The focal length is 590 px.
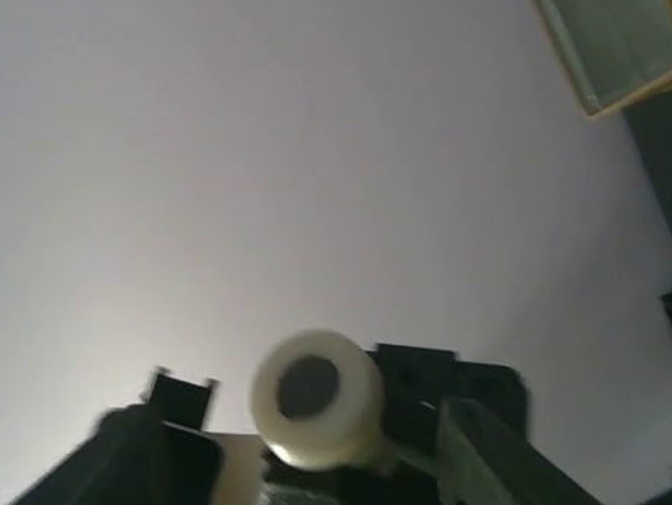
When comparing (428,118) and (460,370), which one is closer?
(460,370)

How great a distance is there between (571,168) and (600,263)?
0.107 m

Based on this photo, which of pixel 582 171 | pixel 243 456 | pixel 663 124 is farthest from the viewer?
pixel 582 171

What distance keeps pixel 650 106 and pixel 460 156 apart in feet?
0.631

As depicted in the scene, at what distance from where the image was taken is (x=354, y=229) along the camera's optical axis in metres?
0.670

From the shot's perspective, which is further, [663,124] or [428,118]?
[428,118]

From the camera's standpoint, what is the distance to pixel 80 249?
69.0cm

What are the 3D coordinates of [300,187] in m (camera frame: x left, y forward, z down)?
(0.041, 0.668, -0.074)

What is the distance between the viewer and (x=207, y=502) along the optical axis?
178 mm

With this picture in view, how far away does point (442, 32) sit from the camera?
0.636 m

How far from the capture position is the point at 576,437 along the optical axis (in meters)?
0.684

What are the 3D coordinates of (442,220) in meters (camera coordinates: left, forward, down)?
(-0.116, 0.662, -0.035)

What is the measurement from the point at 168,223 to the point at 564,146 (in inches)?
17.64

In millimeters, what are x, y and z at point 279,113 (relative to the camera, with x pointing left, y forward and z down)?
(64, 660, -157)

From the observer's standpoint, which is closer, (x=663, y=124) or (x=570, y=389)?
(x=663, y=124)

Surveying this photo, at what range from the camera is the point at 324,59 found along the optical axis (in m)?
0.650

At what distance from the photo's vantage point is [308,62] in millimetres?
651

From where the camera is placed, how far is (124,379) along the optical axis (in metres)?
0.706

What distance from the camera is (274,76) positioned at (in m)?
0.656

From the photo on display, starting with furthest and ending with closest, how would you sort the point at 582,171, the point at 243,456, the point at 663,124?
the point at 582,171 > the point at 663,124 > the point at 243,456

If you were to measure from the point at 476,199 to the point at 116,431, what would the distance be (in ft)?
2.010

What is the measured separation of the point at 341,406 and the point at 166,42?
661 mm

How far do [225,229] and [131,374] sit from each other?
0.697 ft
